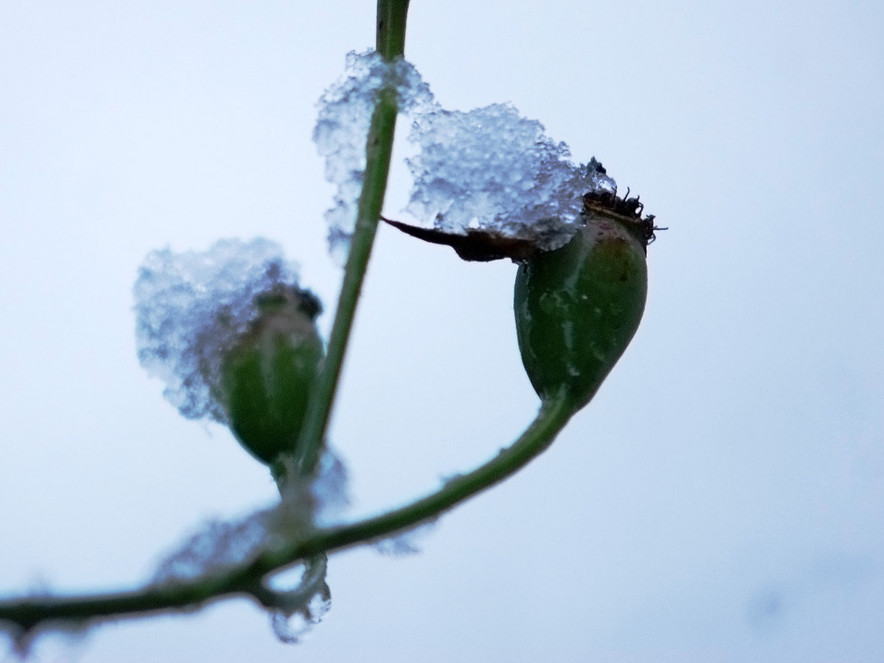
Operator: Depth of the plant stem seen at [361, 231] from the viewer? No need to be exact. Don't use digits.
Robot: Thirteen centimetres.
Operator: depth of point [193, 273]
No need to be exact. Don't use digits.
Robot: Fifteen centimetres.
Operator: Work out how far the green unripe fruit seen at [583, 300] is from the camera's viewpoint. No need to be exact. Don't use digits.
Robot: Fourteen centimetres.
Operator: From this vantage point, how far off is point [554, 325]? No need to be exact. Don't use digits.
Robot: Fourteen centimetres.
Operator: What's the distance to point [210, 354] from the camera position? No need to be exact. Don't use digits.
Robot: Fourteen centimetres.
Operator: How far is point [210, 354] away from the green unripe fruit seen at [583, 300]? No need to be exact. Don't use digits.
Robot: Three centimetres.
